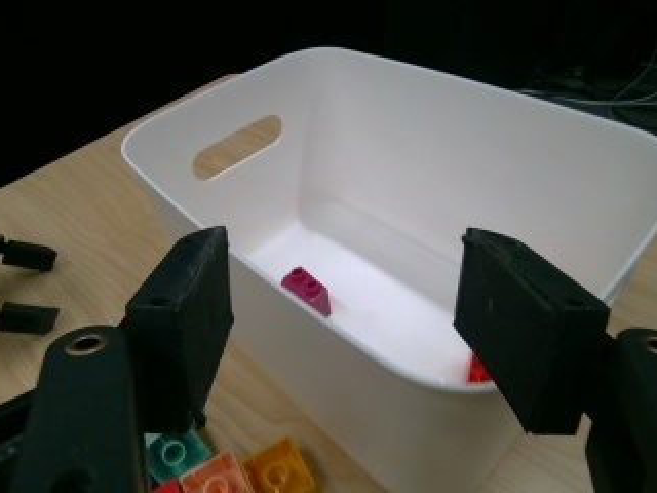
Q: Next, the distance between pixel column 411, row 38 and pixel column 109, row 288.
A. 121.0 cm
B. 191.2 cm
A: A
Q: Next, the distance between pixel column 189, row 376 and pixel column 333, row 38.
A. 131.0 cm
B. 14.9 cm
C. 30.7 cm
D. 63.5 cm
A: A
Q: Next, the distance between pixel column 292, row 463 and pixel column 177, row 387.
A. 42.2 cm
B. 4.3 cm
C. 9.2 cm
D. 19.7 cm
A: D
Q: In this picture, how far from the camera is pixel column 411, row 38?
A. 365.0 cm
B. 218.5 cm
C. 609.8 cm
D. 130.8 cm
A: D
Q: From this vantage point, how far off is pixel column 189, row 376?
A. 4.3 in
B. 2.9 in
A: B
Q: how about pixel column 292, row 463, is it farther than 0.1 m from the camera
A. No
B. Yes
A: B
